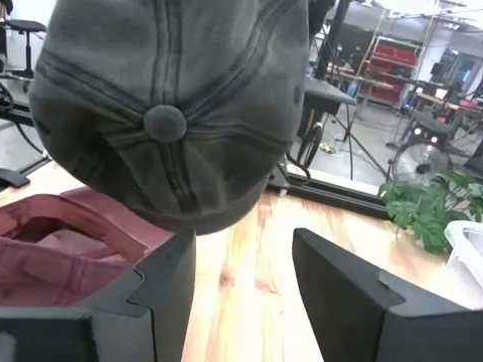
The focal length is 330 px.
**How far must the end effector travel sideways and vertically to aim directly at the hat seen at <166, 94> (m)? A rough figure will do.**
left 0.03 m, up 0.04 m

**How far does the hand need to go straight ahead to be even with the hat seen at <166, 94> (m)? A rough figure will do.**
about 0.02 m

